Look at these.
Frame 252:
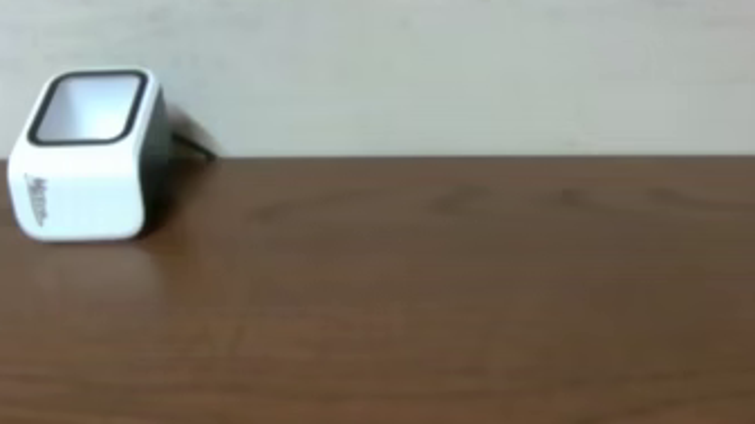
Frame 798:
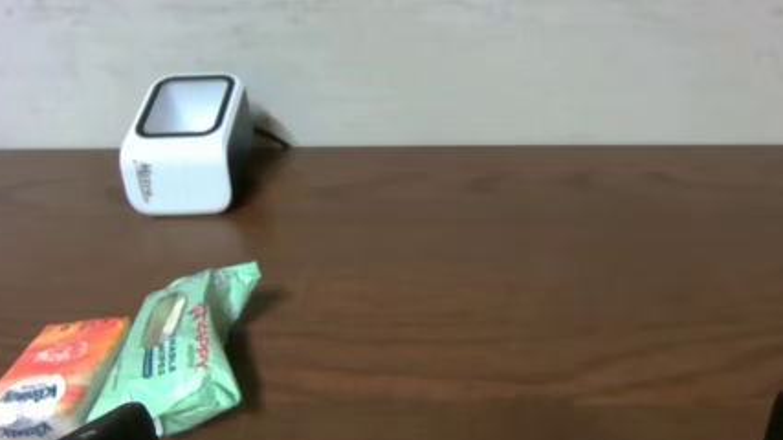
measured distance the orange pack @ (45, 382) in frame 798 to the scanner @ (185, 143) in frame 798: 227 mm
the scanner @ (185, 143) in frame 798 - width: 106 mm
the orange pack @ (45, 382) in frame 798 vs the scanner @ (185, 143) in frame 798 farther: the scanner
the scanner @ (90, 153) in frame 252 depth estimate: 466 mm
